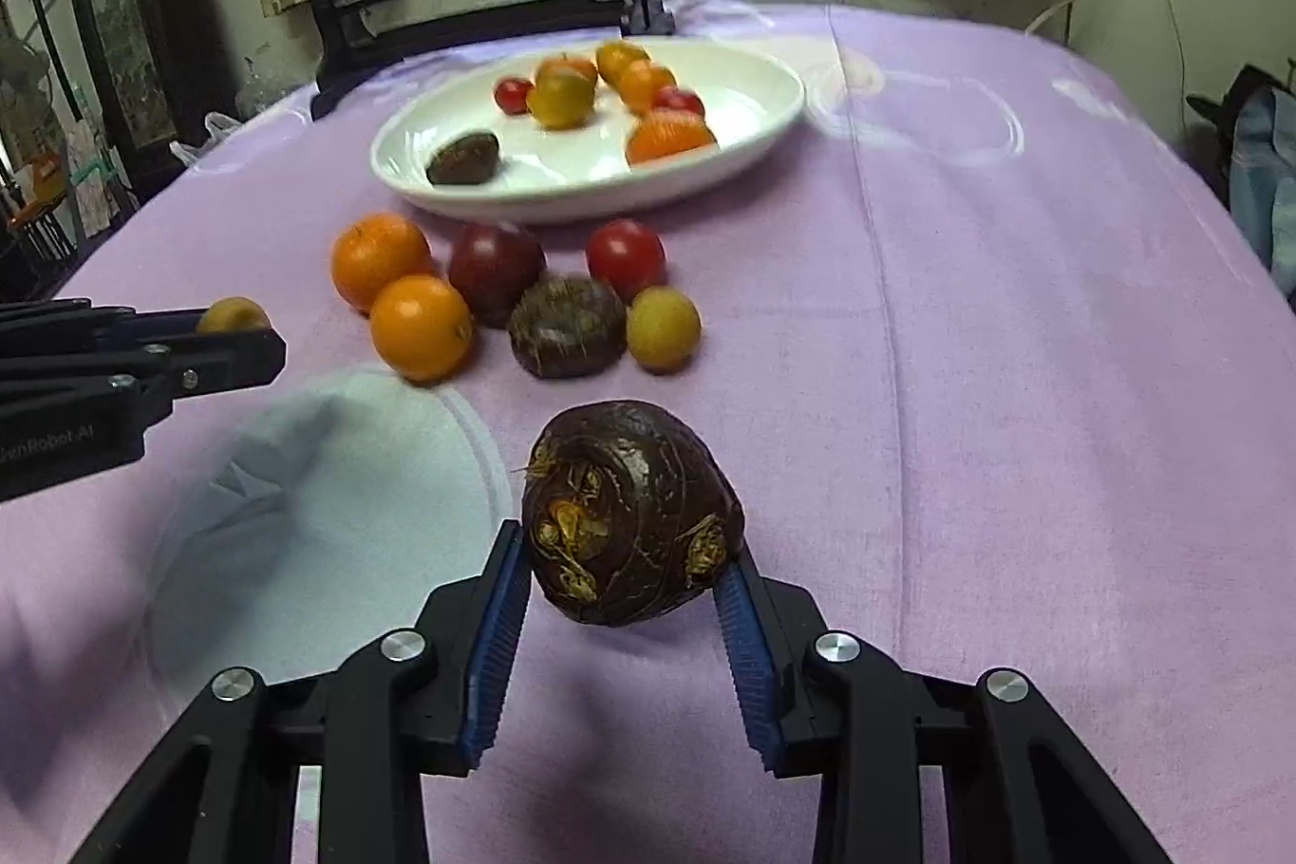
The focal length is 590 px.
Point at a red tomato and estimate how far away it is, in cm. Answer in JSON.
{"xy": [627, 257], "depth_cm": 21.5}
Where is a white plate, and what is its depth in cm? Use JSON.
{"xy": [584, 163], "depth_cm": 30.4}
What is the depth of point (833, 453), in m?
0.167
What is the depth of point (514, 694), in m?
0.132
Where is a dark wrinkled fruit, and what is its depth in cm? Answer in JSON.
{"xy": [631, 515], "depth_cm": 9.6}
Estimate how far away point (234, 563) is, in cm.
16.5
